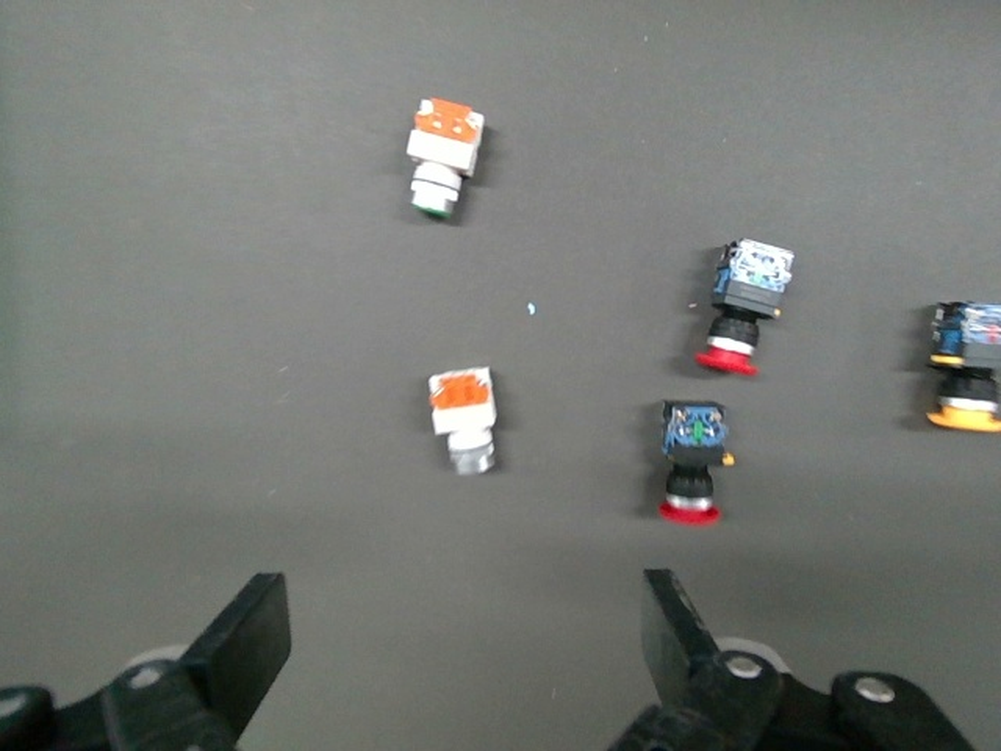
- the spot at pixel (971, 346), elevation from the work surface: 2.9 centimetres
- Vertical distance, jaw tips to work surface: 24.2 centimetres
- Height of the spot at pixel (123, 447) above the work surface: 0.0 centimetres
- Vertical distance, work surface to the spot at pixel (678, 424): 2.7 centimetres
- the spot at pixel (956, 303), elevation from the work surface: 1.5 centimetres
